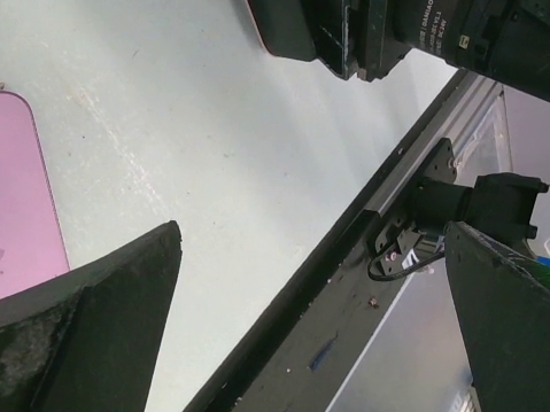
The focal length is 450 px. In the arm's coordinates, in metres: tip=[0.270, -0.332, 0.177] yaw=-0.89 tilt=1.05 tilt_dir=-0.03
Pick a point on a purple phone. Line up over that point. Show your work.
Purple phone: at (5, 248)
Going straight down, the gripper lands at: (95, 182)
Error right in the image ≈ -0.048 m
Error up in the image ≈ -0.026 m
Image right, in the arm's axes = (cos(yaw), sin(yaw)) = (cos(-0.89), sin(-0.89)) = (0.629, -0.777)
Image up, in the arm's axes = (-sin(yaw), cos(yaw)) = (0.777, 0.629)
Move = error right × image right + error up × image up = -0.048 × (0.629, -0.777) + (-0.026) × (0.777, 0.629) = (-0.050, 0.021) m
Target = tip + move = (0.270, -0.332) + (-0.050, 0.021) = (0.220, -0.311) m
Distance to move = √((-0.050)² + 0.021²) = 0.054 m
Lined up already (within 0.02 m)? 0.054 ≥ 0.02, so no
